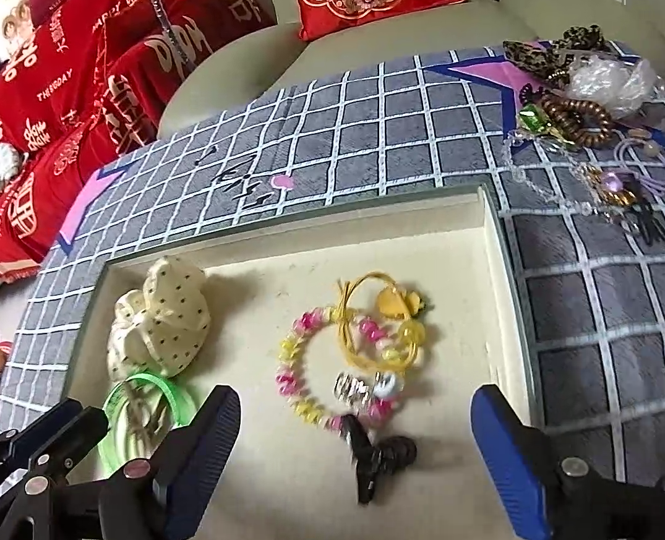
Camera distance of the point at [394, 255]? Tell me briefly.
Looks like 8.8in.

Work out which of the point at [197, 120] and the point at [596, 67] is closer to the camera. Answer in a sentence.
I'd say the point at [596, 67].

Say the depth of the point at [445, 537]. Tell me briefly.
About 5.1in from the camera.

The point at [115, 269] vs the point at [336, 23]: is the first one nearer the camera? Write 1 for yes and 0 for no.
1

